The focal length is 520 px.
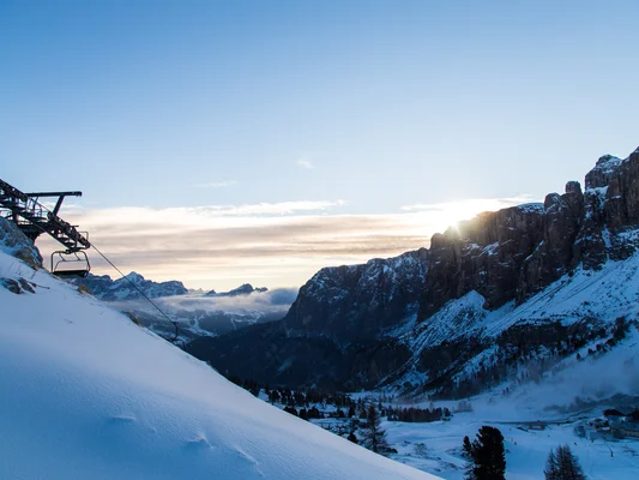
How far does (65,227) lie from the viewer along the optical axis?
2827 cm

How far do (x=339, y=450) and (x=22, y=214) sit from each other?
22370 millimetres

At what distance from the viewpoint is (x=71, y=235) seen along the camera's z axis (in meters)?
28.8

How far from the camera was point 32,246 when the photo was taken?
2546 cm

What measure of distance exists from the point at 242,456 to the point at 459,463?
7482 cm

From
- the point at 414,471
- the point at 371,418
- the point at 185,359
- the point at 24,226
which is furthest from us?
the point at 371,418

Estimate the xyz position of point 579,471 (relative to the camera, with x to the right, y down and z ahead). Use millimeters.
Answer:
(33840, 30015, 67319)

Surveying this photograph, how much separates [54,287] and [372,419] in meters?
46.0

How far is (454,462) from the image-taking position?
75.2 metres

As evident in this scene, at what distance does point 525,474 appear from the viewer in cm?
7945

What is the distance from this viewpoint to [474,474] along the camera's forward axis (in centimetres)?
5151

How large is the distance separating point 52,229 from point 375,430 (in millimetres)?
41427

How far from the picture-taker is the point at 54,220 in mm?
27503

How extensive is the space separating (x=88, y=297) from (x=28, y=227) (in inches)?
376

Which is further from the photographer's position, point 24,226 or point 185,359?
point 24,226

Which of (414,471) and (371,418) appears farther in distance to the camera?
(371,418)

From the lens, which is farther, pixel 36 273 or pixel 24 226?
pixel 24 226

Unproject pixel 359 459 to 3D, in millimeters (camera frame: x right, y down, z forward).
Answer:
(891, 4925, 11669)

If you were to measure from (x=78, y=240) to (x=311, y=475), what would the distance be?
24.5 meters

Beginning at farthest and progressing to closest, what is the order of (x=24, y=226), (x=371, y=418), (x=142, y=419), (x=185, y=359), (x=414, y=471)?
(x=371, y=418), (x=24, y=226), (x=185, y=359), (x=414, y=471), (x=142, y=419)

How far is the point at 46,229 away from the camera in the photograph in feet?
90.7

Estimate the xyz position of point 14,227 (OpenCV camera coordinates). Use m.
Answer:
(-14.24, -0.59, 24.30)

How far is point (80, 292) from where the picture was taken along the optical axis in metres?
21.3
